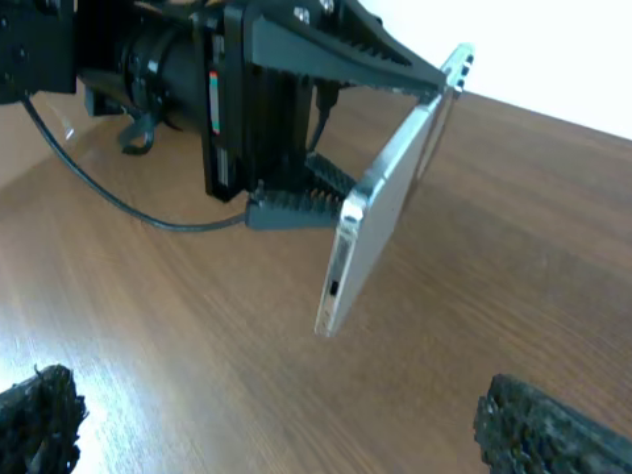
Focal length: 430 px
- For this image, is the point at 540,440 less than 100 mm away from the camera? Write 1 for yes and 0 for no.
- 1
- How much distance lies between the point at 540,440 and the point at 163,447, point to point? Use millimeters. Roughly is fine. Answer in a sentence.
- The segment joining the point at 540,440 and the point at 163,447 has a length of 346 mm.
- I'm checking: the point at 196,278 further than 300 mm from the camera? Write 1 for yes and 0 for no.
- 1
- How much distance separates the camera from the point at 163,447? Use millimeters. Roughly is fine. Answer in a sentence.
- The z-distance from the camera to the point at 163,447 is 347 mm.
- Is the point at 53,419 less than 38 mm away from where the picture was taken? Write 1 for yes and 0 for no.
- 0
